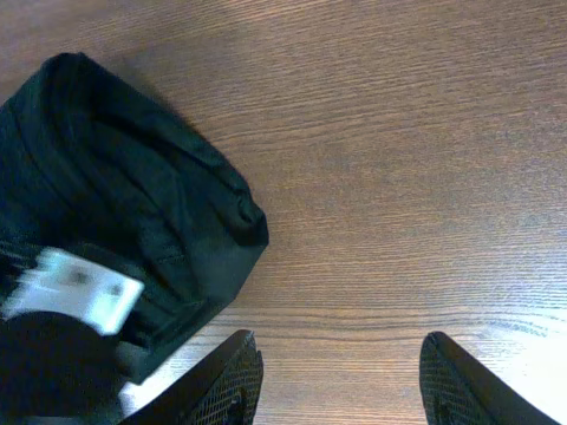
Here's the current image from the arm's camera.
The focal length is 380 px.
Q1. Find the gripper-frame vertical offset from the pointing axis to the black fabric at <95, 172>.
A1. down: 2 cm

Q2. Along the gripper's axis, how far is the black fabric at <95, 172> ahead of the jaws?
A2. about 20 cm

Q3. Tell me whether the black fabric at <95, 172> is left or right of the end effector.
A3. left

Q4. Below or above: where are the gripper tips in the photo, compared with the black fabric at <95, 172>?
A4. below

